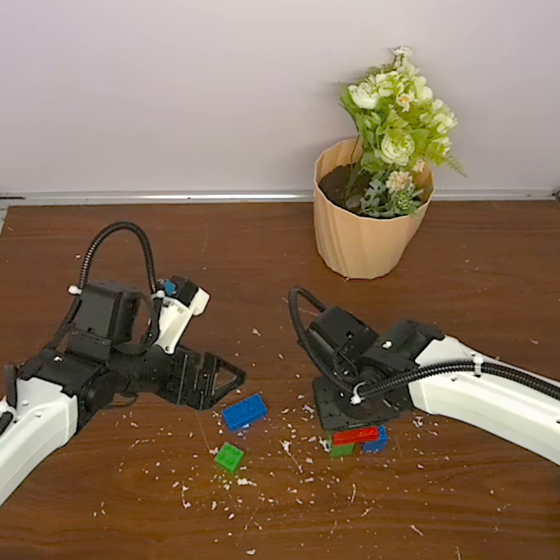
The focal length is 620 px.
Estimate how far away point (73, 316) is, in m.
0.679
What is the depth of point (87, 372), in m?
0.614
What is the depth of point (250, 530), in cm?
83.8
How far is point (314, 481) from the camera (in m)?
0.880
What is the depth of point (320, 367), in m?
0.656
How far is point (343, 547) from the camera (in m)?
0.823
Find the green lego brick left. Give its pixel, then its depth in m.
(229, 457), 0.884 m
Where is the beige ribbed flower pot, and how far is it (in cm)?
(355, 245), 100.3 cm
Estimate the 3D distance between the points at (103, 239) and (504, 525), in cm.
65.5
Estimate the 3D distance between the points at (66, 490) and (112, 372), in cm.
32.5
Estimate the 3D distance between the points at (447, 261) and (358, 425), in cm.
47.4
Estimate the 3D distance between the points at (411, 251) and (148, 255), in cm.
55.3
